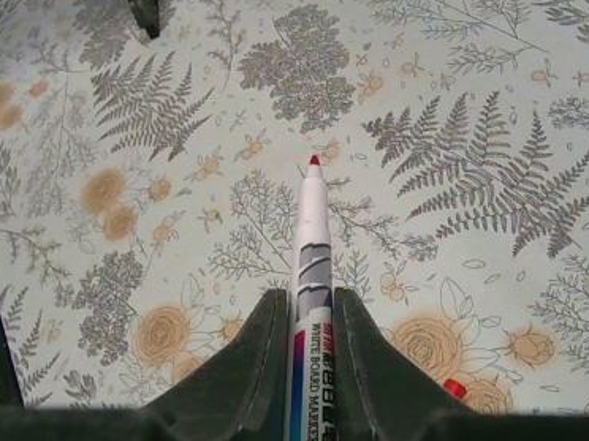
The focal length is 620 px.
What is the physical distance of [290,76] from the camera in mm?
468

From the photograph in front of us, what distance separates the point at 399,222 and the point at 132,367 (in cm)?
19.4

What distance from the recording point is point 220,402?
0.274 ft

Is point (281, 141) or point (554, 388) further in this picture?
point (281, 141)

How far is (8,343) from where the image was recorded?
0.457 meters

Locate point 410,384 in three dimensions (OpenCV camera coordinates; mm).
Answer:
(17, 24, 90)

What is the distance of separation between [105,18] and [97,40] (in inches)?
1.13

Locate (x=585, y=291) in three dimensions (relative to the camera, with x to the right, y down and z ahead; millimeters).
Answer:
(147, 36, 309)

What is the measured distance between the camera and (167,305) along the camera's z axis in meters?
0.413

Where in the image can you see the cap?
(453,388)

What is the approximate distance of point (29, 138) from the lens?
56.8 centimetres

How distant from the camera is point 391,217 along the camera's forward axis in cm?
37.6

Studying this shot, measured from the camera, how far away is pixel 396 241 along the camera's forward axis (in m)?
0.366

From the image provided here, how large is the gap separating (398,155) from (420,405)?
1.060 feet

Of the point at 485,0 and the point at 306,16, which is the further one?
the point at 306,16

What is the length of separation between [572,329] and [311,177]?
7.71 inches

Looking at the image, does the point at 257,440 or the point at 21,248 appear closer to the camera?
the point at 257,440

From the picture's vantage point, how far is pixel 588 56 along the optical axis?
372 millimetres

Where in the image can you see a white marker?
(314, 252)
